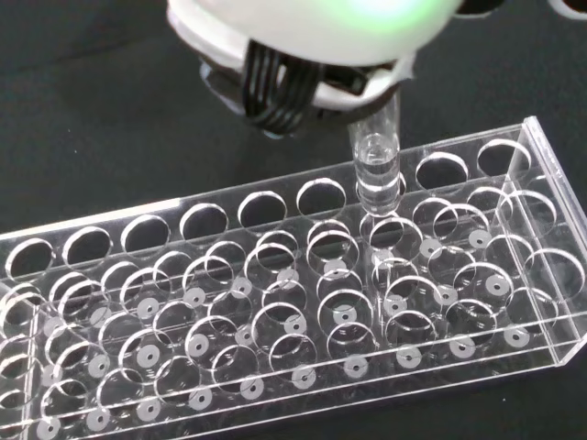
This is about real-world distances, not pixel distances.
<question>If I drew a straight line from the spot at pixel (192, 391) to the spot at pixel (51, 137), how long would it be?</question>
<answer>19.1 centimeters</answer>
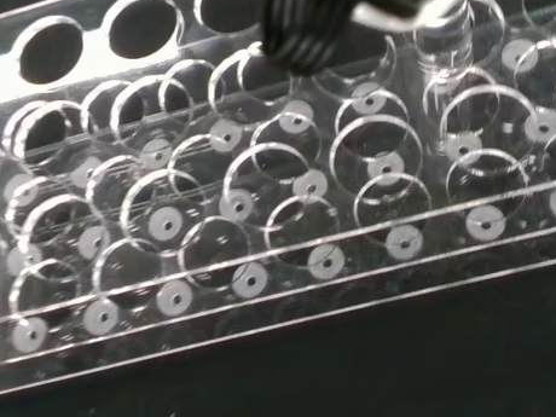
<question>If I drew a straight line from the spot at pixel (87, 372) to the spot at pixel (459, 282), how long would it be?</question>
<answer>11.6 centimeters</answer>
